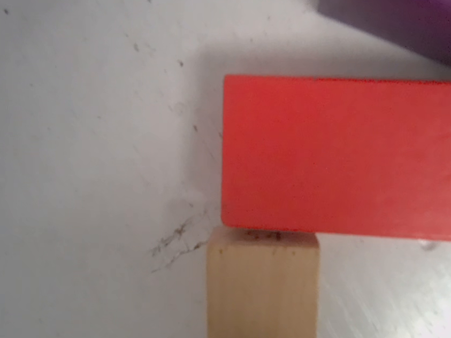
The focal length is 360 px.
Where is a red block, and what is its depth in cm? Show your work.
Position in the image: (400, 158)
Endpoints: (375, 235), (381, 81)
Span in pixels = √((381 − 375)² + (235 − 81)²) = 154 px
True span ≈ 2.7 cm
Distance from the camera = focal length × true span ÷ span in pixels = 360 × 2.7 ÷ 154 = 6.3 cm
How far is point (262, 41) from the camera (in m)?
0.081
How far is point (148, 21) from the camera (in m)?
0.084
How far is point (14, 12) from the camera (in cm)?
8.8
